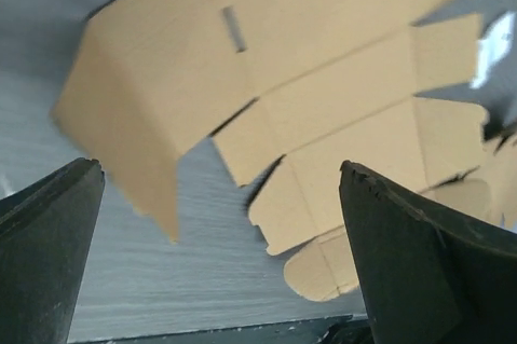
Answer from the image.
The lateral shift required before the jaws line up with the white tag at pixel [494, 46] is 10.8in right.
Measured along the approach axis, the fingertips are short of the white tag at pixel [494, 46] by 9.6in.
